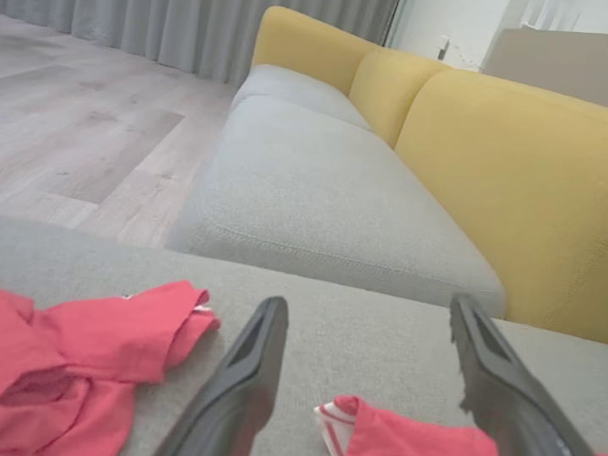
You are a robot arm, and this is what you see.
Which is closer: the surface at (400, 132), the surface at (397, 236)?
1. the surface at (397, 236)
2. the surface at (400, 132)
Answer:
1
Identify the one closer to the camera: the surface at (207, 342) or the surface at (473, 47).
1. the surface at (207, 342)
2. the surface at (473, 47)
Answer:
1
How much distance separates the camera from the surface at (335, 317)?
1. 381 mm
2. 543 mm
3. 267 mm
4. 187 mm
Answer:
1
Find the depth of the surface at (579, 244).
1. 610 mm
2. 370 mm
Answer:
1
Can you tell how far the surface at (439, 427) is from the camera?
1. 95 mm
2. 406 mm
3. 250 mm
4. 154 mm
Answer:
3
Work out how far the surface at (400, 132) is from the surface at (473, 47).
1. 213 mm
2. 614 mm
3. 1042 mm
4. 362 mm
Answer:
2
